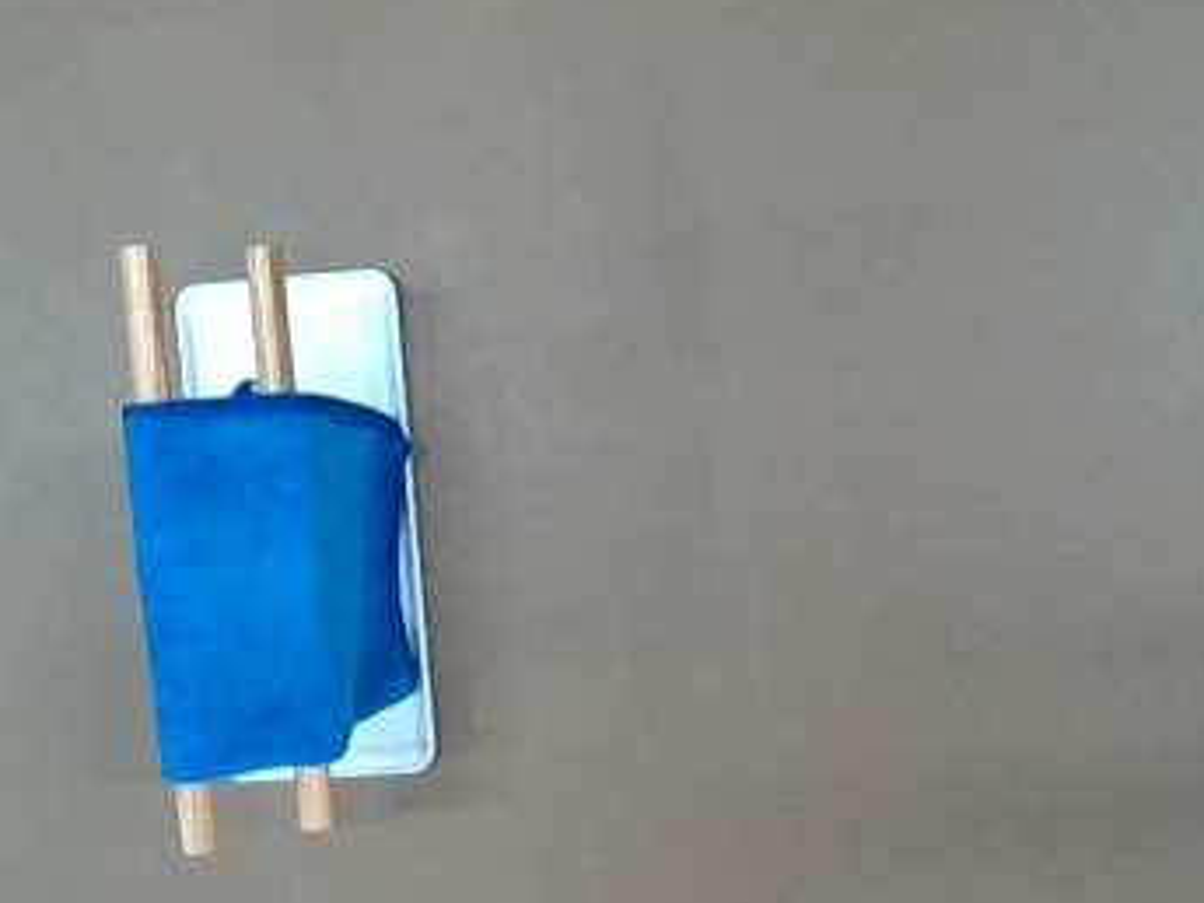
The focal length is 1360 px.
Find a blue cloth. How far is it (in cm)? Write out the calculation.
Position in the image: (271, 498)
Opposite edges: (260, 392), (300, 764)
Size in pixels = √((300 − 260)² + (764 − 392)²) = 374 px
Actual size ≈ 15.1 cm
Depth = focal length × actual size / size in pixels = 1360 × 15.1 / 374 = 54.9 cm
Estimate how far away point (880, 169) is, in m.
0.623
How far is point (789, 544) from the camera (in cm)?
64.3
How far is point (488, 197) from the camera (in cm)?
63.7
